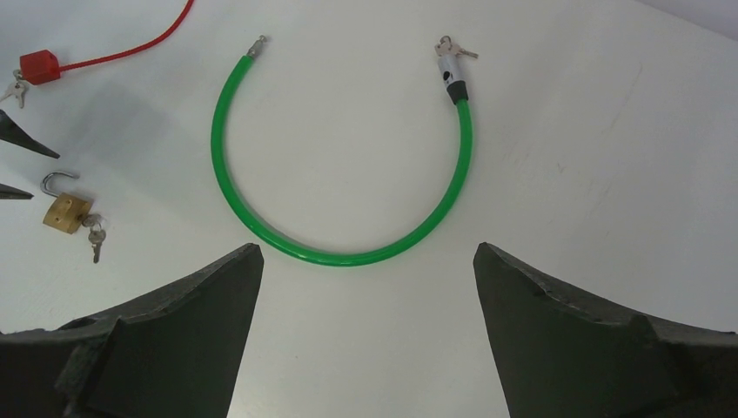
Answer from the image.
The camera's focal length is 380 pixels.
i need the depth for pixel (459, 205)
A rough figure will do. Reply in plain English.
0.38 meters.

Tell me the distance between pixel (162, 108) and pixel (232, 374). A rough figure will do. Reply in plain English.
It comes to 0.41 meters.

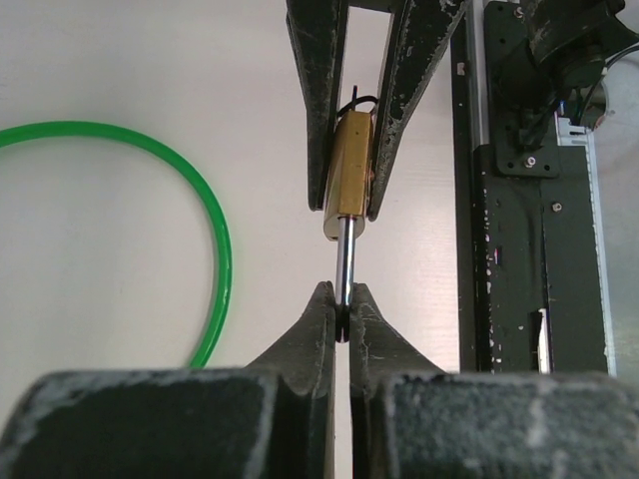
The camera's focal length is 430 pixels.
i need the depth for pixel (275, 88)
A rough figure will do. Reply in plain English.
0.43 meters.

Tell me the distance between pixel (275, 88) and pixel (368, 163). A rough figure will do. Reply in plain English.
It comes to 0.33 meters.

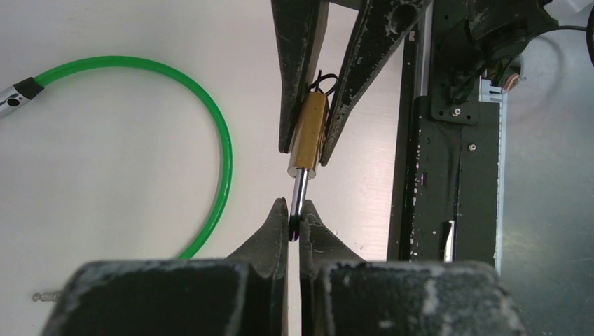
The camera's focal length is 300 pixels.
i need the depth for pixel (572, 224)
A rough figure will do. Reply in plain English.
0.42 meters.

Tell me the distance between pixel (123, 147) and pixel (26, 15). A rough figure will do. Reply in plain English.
It comes to 0.20 meters.

